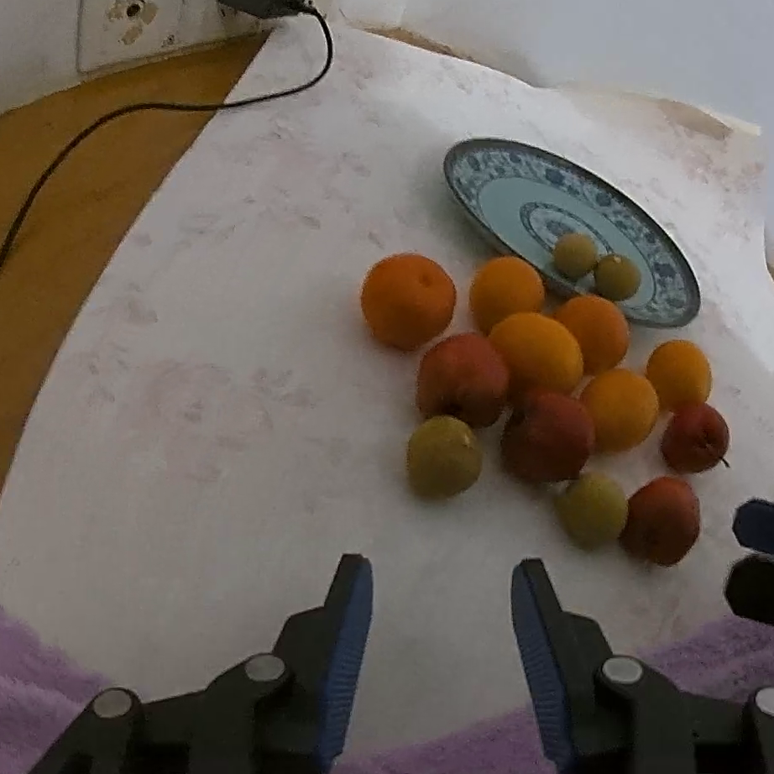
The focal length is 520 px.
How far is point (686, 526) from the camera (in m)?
0.17
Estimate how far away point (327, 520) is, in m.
0.15
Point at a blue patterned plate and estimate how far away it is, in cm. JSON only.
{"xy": [525, 196], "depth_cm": 30.0}
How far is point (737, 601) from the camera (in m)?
0.12
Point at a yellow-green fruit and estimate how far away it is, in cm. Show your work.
Position in the image: (441, 447)
Endpoints: (440, 415), (447, 497)
Apparent span = √((447 - 440)² + (497 - 415)²) = 82 px
Physical span ≈ 2.5 cm
Distance = focal length · physical span / apparent span = 520 · 2.5 / 82 = 15.9 cm
